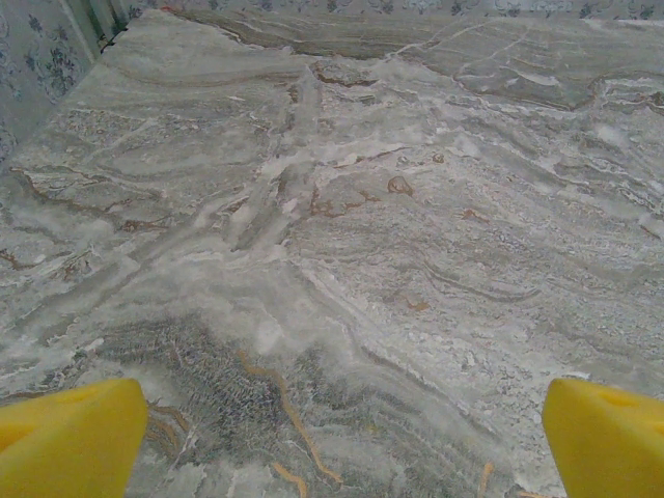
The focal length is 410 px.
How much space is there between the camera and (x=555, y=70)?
29.8 cm

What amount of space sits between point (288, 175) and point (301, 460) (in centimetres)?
14.8

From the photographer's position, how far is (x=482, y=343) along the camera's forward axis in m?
0.167

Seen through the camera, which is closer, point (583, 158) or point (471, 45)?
point (583, 158)

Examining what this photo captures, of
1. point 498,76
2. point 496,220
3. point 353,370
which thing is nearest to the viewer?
point 353,370

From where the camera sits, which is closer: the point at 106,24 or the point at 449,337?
the point at 449,337

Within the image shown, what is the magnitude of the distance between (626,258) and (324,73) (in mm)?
228

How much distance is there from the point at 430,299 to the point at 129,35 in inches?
13.52

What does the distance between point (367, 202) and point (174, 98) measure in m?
0.168

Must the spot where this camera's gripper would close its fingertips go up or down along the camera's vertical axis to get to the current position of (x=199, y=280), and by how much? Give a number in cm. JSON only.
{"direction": "up", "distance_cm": 2.1}

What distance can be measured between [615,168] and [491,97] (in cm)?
9.2

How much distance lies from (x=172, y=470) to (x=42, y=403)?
0.261 feet

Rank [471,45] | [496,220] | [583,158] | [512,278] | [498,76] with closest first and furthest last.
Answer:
[512,278], [496,220], [583,158], [498,76], [471,45]

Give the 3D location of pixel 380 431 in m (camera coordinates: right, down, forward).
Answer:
(0.016, 0.066, 0.147)

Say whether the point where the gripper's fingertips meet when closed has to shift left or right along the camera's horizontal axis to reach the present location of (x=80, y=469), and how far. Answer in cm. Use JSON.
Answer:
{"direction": "left", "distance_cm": 4.7}

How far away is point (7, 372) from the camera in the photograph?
16.3 centimetres

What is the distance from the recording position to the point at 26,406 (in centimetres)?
7.5

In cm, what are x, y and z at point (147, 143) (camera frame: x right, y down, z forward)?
(-11.8, -6.6, 25.3)

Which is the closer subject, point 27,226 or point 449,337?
point 449,337

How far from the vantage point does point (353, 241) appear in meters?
0.202

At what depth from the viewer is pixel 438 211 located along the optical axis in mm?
213

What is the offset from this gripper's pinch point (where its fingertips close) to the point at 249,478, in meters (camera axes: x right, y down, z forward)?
(-0.031, 0.044, 0.046)

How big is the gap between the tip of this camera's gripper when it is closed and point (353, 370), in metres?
0.070

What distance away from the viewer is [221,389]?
0.517 feet

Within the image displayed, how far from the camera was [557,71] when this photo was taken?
0.297 meters

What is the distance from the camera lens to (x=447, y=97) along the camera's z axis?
10.98 inches

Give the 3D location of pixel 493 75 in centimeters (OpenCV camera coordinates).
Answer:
(11.4, -12.7, 29.5)
